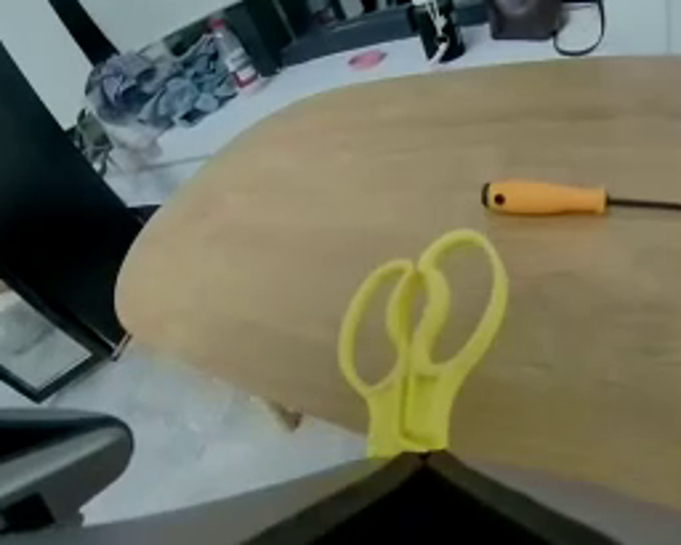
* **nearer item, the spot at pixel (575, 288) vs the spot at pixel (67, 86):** the spot at pixel (575, 288)
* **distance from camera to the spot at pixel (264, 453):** 79.8 cm
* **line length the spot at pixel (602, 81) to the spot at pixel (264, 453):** 86.0 cm
